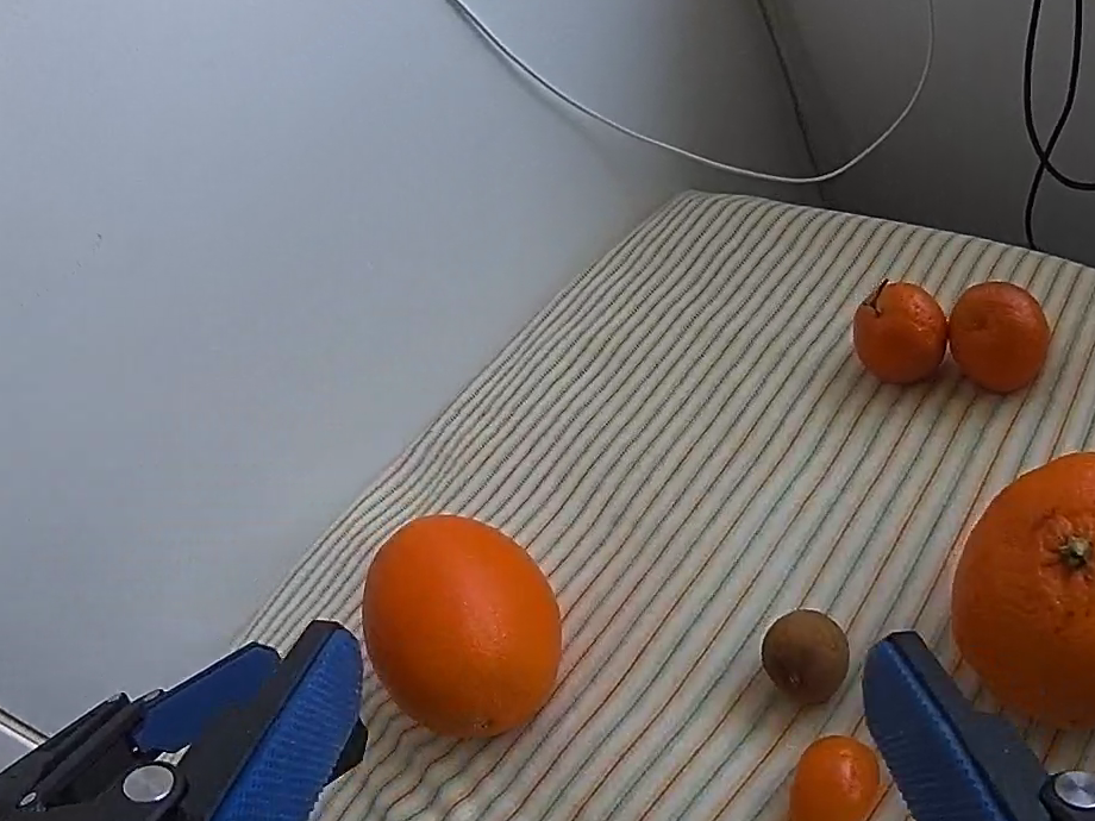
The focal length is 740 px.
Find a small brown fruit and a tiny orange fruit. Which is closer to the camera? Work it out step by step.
Small brown fruit: pixel (803, 656), depth ≈ 19.9 cm
Tiny orange fruit: pixel (836, 785), depth ≈ 17.0 cm
Compare the depths: 17.0 < 19.9
Closer to the camera: tiny orange fruit
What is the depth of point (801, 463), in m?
0.26
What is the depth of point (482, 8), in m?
0.32
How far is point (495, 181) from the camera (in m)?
0.36
